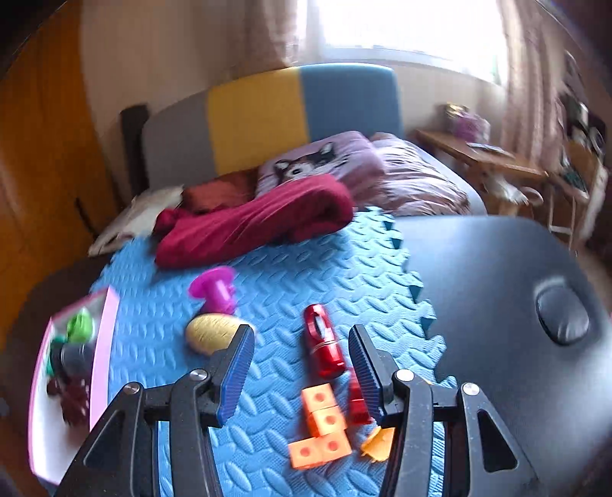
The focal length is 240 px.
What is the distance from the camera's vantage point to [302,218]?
0.297 m

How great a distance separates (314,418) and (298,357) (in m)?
0.069

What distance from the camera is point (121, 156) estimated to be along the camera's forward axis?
102.0 centimetres

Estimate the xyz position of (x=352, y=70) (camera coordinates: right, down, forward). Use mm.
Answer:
(195, -736, 636)

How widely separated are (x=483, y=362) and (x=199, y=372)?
23.9 cm

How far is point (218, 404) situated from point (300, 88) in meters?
0.940

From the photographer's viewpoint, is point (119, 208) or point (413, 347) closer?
point (413, 347)

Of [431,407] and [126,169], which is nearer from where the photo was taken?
[431,407]

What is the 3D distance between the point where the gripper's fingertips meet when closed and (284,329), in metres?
0.106

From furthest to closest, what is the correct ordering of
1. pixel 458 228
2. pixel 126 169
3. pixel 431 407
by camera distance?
pixel 126 169
pixel 458 228
pixel 431 407

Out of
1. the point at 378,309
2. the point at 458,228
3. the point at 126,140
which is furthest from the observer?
the point at 126,140

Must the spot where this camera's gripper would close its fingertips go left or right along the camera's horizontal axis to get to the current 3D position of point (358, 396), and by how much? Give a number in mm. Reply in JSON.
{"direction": "right", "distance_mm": 40}

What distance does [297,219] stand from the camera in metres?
0.298

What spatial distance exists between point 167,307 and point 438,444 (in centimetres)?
33.4

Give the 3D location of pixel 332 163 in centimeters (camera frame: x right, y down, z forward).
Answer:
(8.5, -27.6, 57.9)

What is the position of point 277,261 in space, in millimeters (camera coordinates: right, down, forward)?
(-31, -7, 313)

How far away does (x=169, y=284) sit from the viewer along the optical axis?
1.001ft

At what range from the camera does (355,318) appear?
23.0 cm

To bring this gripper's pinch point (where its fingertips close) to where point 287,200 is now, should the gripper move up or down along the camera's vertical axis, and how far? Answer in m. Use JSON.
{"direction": "up", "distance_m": 0.127}

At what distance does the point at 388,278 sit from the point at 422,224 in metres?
0.160

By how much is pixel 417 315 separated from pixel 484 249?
0.662ft

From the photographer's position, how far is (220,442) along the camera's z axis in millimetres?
147

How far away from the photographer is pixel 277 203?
12.55 inches

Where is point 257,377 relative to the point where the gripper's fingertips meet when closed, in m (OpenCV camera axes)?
(-0.041, 0.064, 0.064)

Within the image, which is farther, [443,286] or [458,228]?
[458,228]

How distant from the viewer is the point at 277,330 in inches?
9.07

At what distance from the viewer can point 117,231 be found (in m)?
0.563
